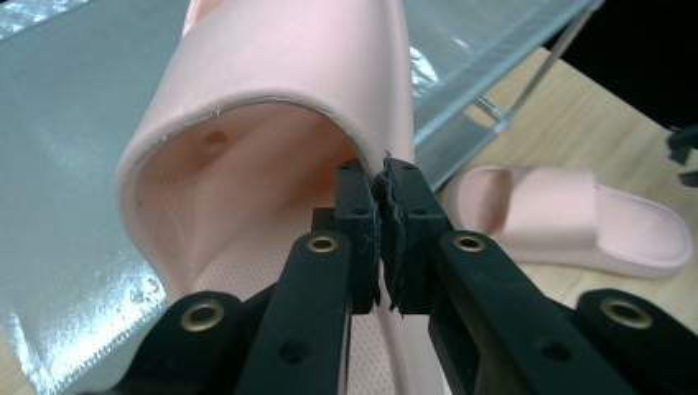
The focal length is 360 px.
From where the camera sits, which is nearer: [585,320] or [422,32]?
[585,320]

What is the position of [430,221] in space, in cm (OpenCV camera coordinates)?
(1.9, 0.5, 8.3)

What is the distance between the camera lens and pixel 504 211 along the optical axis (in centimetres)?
35.1

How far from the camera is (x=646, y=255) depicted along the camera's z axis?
359mm

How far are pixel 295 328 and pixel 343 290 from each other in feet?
0.039

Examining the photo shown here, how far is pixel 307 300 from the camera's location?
63mm

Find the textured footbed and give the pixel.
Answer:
(249, 247)

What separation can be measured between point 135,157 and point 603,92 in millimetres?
578

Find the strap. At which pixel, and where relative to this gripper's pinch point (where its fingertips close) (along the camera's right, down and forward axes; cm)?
(272, 74), offset (-2.6, -3.0, -0.7)

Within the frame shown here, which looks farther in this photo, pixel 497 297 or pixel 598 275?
pixel 598 275

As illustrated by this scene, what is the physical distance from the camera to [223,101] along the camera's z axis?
0.322 ft

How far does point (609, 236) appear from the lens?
365mm

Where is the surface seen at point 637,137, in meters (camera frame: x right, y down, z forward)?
(0.373, -0.078, 0.458)

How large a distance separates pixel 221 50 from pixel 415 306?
0.100 metres

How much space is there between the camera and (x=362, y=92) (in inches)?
4.66

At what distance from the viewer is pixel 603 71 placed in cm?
58.0

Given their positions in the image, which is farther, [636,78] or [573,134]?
[636,78]

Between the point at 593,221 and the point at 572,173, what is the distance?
0.053 metres

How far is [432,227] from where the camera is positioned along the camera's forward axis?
0.275 feet
